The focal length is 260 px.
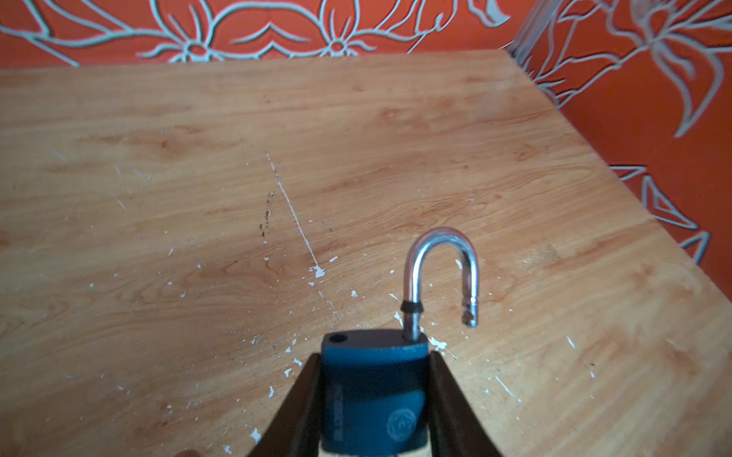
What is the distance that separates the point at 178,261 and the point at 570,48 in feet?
2.59

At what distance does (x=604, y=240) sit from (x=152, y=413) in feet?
1.84

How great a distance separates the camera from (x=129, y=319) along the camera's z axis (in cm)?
23.1

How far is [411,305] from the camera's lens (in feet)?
0.30

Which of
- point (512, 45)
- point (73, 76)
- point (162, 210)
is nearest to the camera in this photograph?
point (162, 210)

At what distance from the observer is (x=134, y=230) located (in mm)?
266

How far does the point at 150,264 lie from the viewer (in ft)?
0.83

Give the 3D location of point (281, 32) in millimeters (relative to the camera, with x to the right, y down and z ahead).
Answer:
(-154, -297, 435)

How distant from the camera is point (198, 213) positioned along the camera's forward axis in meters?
0.29

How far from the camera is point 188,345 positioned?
0.23 metres

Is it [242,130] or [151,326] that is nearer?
[151,326]

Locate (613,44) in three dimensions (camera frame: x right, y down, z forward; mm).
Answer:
(459, -311, 487)

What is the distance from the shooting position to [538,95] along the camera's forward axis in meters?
0.54

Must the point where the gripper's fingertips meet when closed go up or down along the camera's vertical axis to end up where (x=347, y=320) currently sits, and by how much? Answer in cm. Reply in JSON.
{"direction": "down", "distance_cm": 4.6}

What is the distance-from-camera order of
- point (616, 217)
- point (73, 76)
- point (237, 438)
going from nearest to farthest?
point (237, 438), point (73, 76), point (616, 217)

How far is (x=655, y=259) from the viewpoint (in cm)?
38.2

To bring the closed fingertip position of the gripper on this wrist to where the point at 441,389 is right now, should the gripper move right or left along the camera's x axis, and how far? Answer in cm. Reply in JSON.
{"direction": "right", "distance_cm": 2.1}

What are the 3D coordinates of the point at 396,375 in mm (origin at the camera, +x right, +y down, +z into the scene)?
(8, 48, 84)

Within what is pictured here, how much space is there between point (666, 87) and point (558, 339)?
0.47 metres

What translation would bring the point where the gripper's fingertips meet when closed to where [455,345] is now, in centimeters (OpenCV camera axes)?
(8.8, 7.4, 17.7)

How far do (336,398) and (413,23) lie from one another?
1.963ft

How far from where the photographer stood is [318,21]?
44.1 centimetres

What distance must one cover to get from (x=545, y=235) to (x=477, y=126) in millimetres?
204

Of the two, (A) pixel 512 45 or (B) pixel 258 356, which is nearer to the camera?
(B) pixel 258 356

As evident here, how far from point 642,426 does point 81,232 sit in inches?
23.81

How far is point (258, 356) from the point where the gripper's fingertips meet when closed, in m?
0.19
